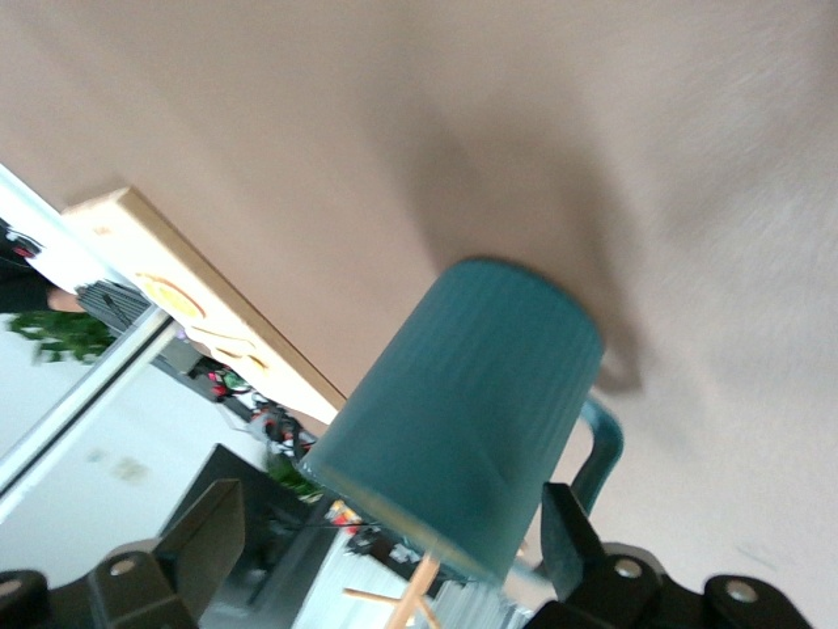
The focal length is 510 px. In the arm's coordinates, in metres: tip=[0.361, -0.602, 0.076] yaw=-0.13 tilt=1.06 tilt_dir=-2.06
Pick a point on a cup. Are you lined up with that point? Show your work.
Cup: at (466, 419)
Going straight down, the gripper lands at: (391, 512)
Error right in the image ≈ 0.008 m
Error up in the image ≈ 0.021 m
Image right, in the arm's axes = (cos(yaw), sin(yaw)) = (cos(-0.13), sin(-0.13)) = (0.992, -0.130)
Image up, in the arm's axes = (-sin(yaw), cos(yaw)) = (0.130, 0.992)
Move = error right × image right + error up × image up = 0.008 × (0.992, -0.130) + 0.021 × (0.130, 0.992) = (0.011, 0.020) m
Goal = tip + move = (0.361, -0.602) + (0.011, 0.020) = (0.372, -0.582) m
Length of the move = √(0.011² + 0.020²) = 0.023 m
Lined up (within 0.02 m)? 0.023 ≥ 0.02, so no
